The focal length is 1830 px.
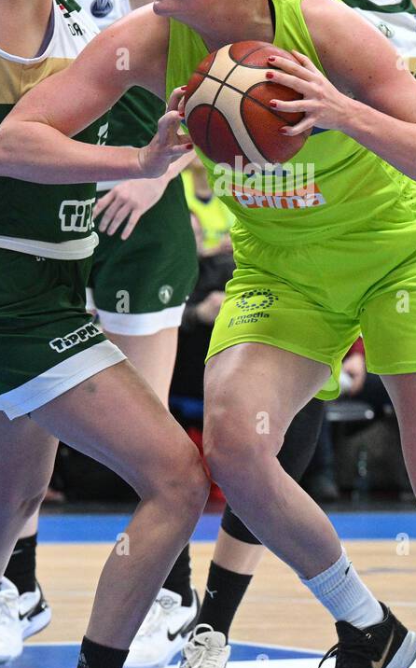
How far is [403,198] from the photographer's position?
388cm

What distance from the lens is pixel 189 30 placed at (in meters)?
3.62

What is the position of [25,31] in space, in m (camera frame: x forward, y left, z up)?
(3.63, 0.36, 0.60)

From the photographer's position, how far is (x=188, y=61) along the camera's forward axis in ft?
11.8

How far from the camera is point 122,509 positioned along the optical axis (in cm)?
931

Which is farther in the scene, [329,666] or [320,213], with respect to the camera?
[329,666]

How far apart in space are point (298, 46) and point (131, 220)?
129 cm

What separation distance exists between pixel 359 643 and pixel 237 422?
0.55 meters

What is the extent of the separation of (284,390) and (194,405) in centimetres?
566

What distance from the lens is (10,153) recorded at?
341 cm

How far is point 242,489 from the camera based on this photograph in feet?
12.0

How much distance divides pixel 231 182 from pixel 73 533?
16.0 feet

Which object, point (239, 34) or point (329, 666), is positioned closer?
point (239, 34)

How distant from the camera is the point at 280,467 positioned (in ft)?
12.1

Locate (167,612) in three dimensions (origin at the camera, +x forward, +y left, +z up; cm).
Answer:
(520, 11, -78)

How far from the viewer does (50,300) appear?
3639 millimetres

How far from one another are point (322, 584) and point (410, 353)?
20.1 inches

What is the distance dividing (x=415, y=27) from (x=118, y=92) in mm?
1234

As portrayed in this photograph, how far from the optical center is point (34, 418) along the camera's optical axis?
3.59 meters

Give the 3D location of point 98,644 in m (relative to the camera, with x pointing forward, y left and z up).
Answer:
(3.49, 0.21, -0.58)
